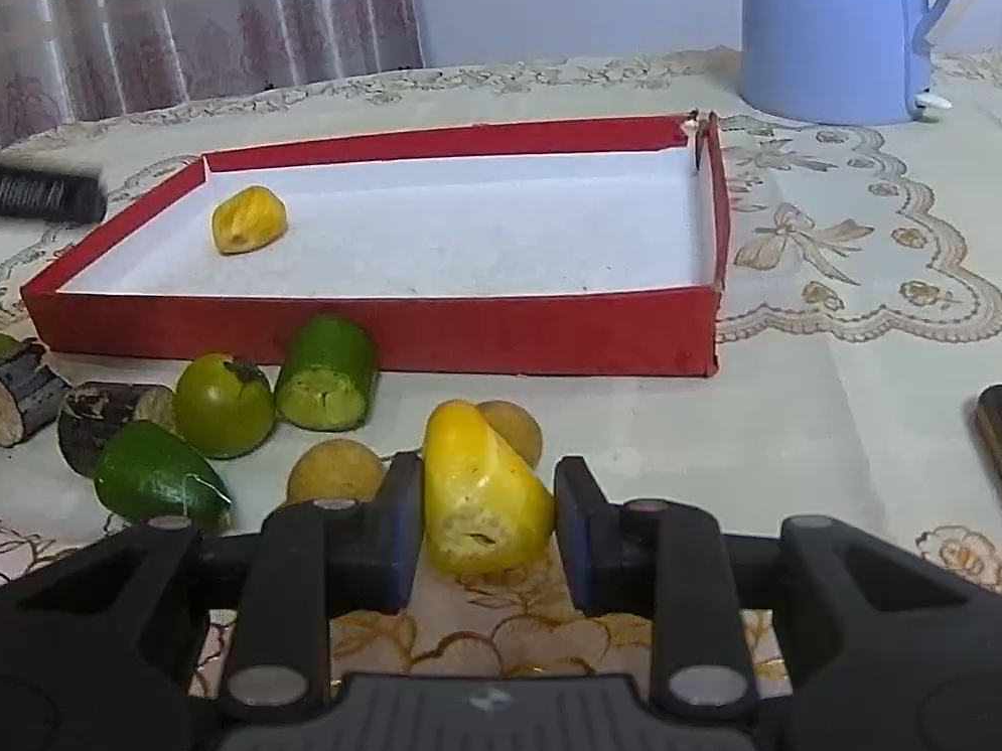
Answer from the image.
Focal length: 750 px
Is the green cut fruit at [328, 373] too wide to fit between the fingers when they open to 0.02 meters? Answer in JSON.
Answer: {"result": true}
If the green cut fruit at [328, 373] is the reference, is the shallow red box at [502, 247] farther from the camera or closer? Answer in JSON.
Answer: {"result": "farther"}
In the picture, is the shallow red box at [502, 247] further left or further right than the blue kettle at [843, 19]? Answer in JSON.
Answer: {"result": "left"}
